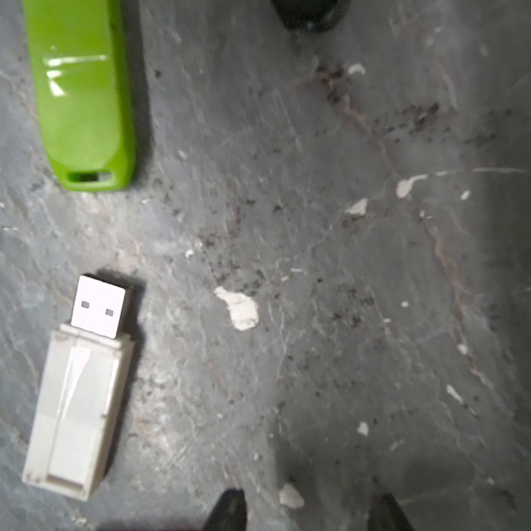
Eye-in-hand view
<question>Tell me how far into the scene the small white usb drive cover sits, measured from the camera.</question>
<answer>4.0in</answer>
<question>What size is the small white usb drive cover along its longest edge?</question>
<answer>2.1in</answer>
